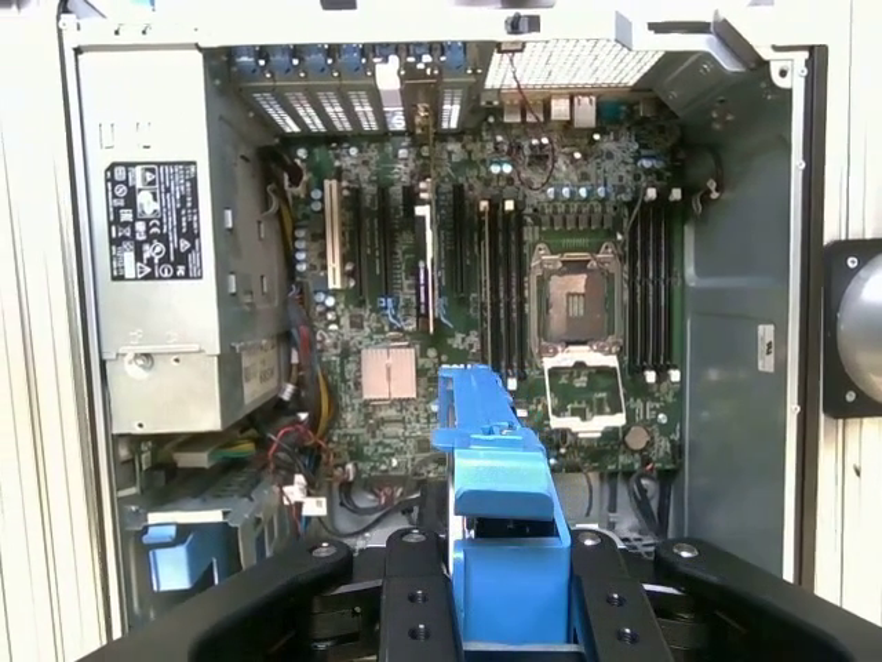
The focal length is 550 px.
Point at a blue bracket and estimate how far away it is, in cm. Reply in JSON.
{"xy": [503, 482], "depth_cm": 11.0}
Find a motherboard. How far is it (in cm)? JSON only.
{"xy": [516, 247], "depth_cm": 45.1}
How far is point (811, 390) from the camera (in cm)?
31.8
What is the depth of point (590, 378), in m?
0.467
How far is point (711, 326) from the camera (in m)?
0.427
